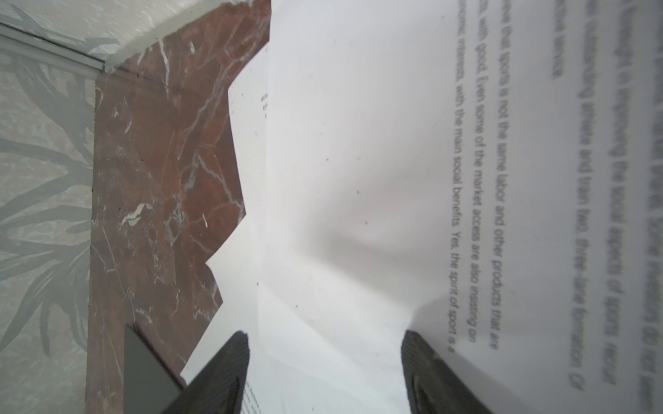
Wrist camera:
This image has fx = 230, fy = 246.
**Question:** What's the camera depth reading for point <60, 346>?
**Answer:** I'd say 485 millimetres.

**Question:** Tell me how far it is between point <468, 20> and point <525, 92>.
**Answer:** It comes to 32 millimetres.

**Question:** Would you say point <525, 92> sits under 130 millimetres away from the camera? Write 1 for yes and 0 for no.
**Answer:** 1

**Question:** I wonder if point <202, 195> is further away from the camera than point <468, 20>. Write 1 for yes and 0 for no.
**Answer:** 1

**Question:** What's the camera depth reading for point <385, 372>?
**Answer:** 101 millimetres or so.

**Question:** For point <141, 265> and point <380, 60>, whose distance to the camera is larger?
**Answer:** point <141, 265>

**Question:** How far apart are point <141, 265> and point <380, 60> in real space, point to point?
**Answer:** About 325 millimetres, straight-line.

